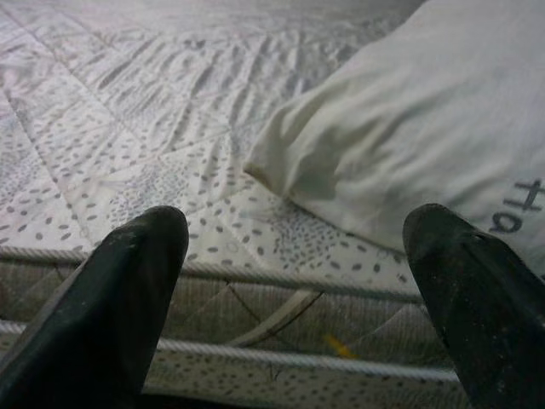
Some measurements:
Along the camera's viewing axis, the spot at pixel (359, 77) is 26.6 centimeters out.
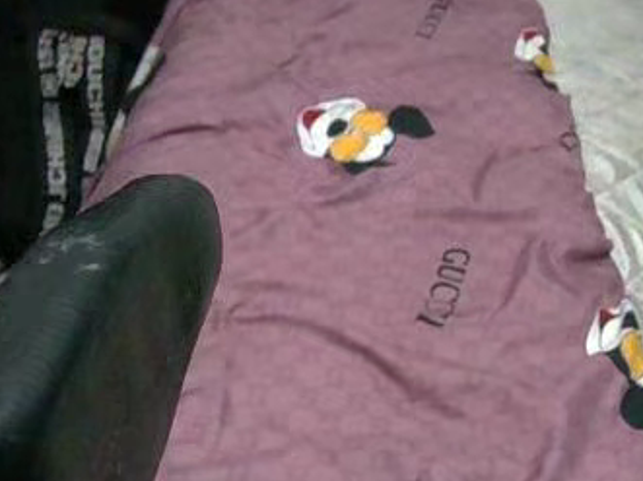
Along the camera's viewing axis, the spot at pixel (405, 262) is 62.9 centimeters out.
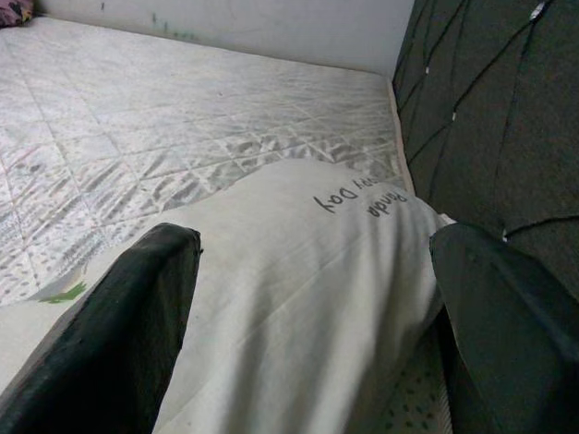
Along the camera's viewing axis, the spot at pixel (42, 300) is 32.6 centimeters out.
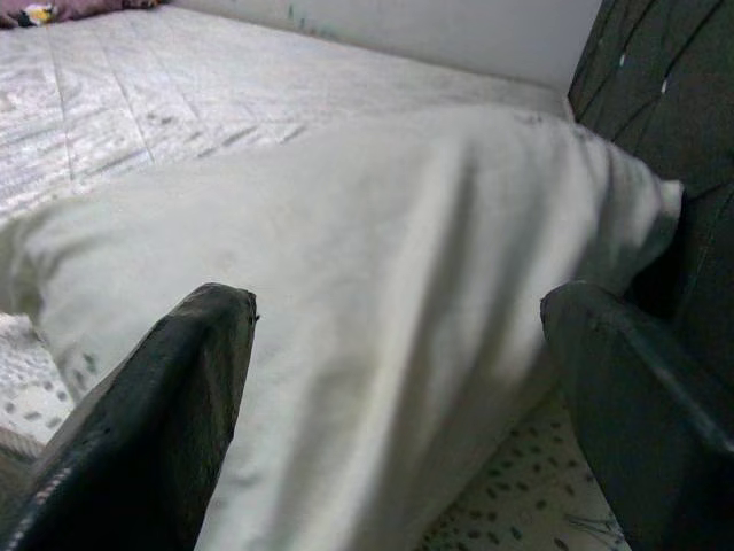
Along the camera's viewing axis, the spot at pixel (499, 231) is 28.0 centimeters out.
